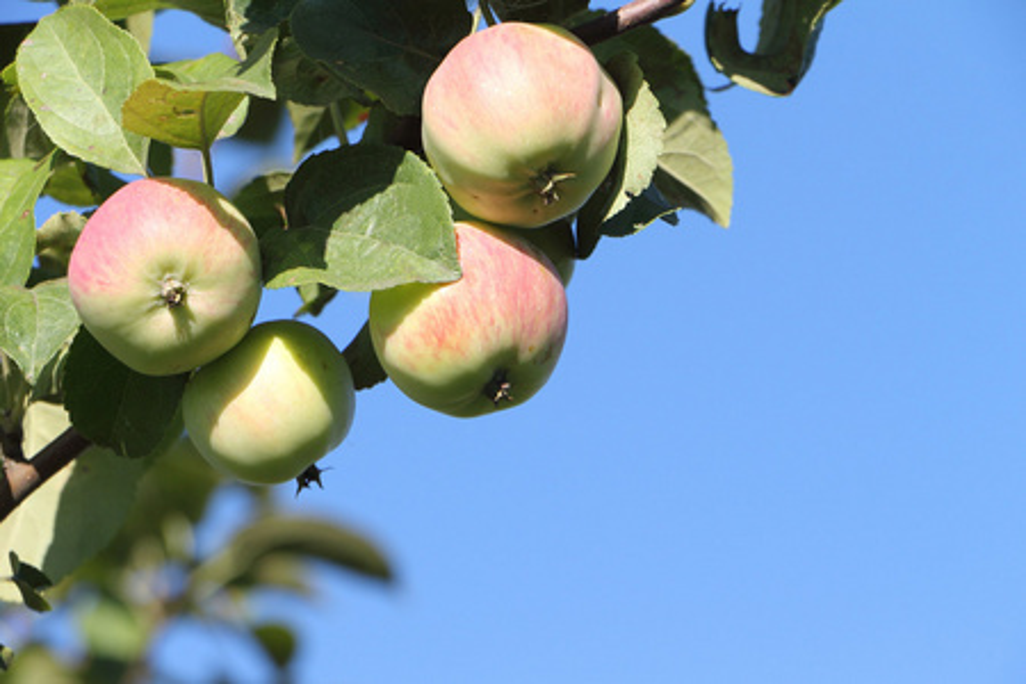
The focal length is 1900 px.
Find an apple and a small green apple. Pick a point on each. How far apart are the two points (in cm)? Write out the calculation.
Apple: pixel (520, 124), depth ≈ 59.3 cm
Small green apple: pixel (270, 404), depth ≈ 61.1 cm
Difference across the image ≈ 11.9 cm
Depth difference = 61.1 - 59.3 = 1.8 cm
Distance = √(difference across the image² + depth difference²) = √(11.9² + 1.8²) = 12.0 cm
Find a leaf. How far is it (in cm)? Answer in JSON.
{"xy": [628, 163], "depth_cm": 62.8}
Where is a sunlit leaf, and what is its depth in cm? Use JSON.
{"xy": [363, 224], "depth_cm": 60.5}
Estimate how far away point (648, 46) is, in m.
0.714
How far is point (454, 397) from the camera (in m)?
0.625
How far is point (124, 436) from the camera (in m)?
0.646
